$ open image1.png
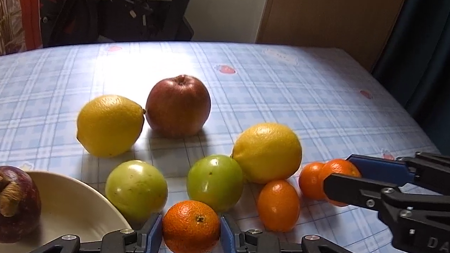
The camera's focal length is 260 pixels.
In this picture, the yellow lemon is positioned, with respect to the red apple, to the right.
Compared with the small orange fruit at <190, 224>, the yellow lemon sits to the right in the photo.
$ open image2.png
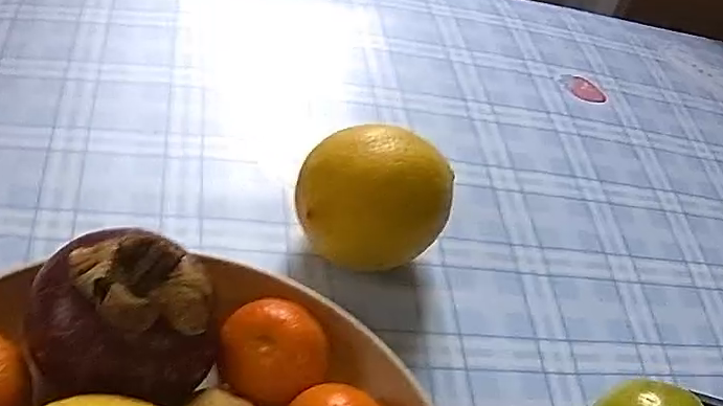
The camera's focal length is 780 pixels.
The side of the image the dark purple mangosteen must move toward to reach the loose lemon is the right.
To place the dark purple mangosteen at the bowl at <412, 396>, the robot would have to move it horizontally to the right in the image.
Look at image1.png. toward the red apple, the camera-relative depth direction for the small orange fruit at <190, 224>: farther
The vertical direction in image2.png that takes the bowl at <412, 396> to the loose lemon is up.
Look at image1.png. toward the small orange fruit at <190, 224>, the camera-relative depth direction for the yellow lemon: closer
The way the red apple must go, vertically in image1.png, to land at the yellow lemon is down.
